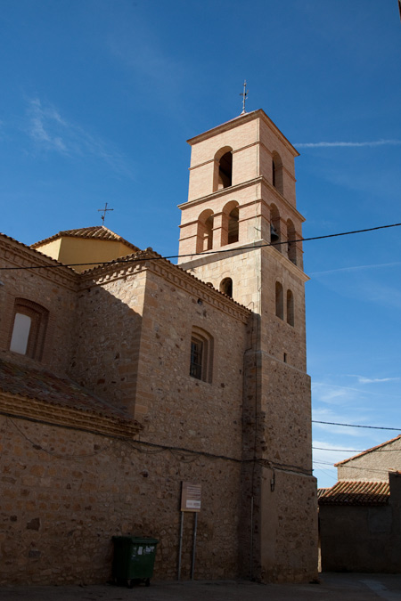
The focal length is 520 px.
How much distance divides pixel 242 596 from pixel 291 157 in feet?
55.8

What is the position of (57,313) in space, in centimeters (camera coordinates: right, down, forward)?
(-371, 35, 1345)

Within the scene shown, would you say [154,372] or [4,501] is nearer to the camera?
[4,501]

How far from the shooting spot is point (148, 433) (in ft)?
38.3

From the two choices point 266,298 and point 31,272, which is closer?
point 31,272

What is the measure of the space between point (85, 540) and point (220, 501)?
4558 millimetres

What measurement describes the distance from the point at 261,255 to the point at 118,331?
6265 millimetres

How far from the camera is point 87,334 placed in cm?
1337

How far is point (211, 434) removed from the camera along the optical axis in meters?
13.6

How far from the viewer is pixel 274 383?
15828mm

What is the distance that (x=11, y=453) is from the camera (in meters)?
9.06

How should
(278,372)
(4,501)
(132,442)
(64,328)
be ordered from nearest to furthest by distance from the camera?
1. (4,501)
2. (132,442)
3. (64,328)
4. (278,372)

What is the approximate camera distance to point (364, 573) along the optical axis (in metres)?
20.1

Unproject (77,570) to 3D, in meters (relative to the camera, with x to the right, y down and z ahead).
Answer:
(-2.29, 5.00, 9.62)

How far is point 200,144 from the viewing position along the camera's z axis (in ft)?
70.2

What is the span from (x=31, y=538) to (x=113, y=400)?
138 inches

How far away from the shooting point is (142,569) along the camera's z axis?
33.3 ft

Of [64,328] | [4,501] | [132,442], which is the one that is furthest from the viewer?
[64,328]

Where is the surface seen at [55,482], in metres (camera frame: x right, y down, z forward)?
(-2.69, 3.38, 9.65)

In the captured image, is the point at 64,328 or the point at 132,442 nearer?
the point at 132,442

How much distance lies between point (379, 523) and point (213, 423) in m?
11.0

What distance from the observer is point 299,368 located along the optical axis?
695 inches

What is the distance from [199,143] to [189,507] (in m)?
14.6
